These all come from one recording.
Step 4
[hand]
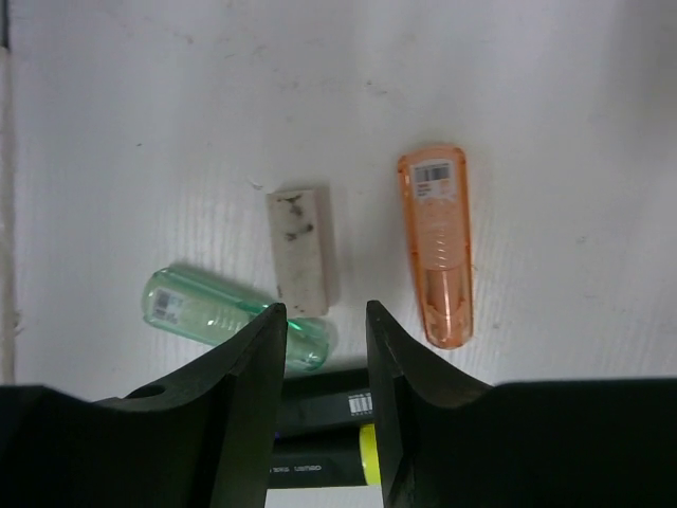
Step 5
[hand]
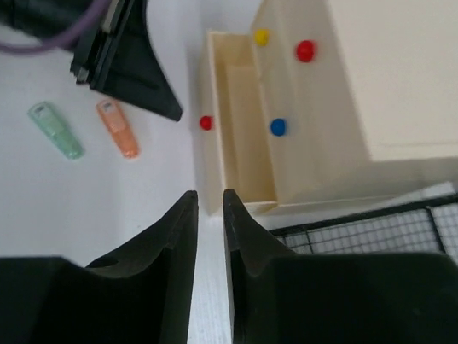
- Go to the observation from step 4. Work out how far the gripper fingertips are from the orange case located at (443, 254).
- 5.3 centimetres
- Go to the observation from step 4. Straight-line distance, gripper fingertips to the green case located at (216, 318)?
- 5.8 centimetres
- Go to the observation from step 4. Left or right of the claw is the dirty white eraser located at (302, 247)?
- Left
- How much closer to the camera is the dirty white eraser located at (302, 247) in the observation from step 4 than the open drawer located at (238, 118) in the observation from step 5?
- 30.3 centimetres
